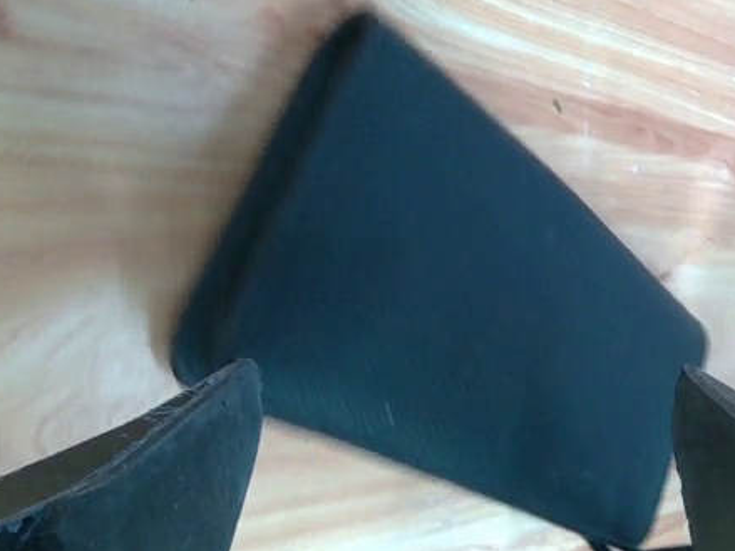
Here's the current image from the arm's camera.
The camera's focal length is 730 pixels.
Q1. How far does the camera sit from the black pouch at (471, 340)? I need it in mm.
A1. 241 millimetres

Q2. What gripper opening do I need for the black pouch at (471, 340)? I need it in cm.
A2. 11.0 centimetres

